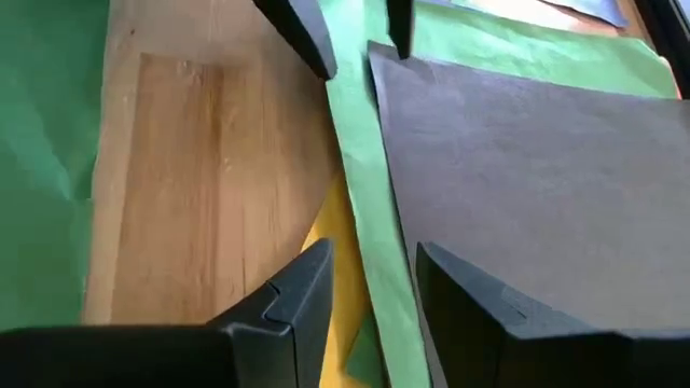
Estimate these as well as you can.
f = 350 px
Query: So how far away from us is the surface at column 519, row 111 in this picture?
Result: 20.1 cm or so.
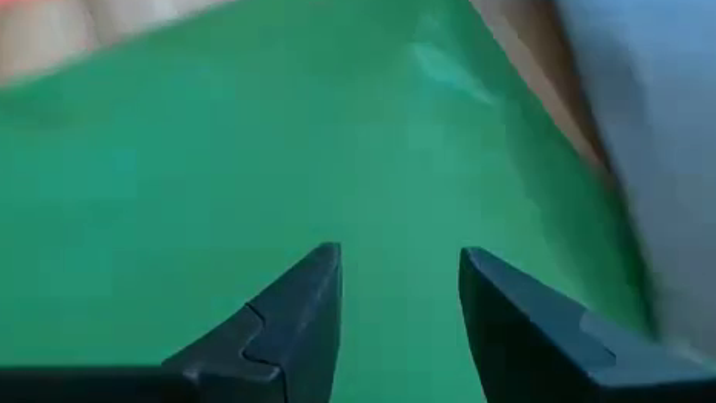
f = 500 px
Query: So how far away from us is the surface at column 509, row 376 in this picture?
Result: 8.2 cm or so.
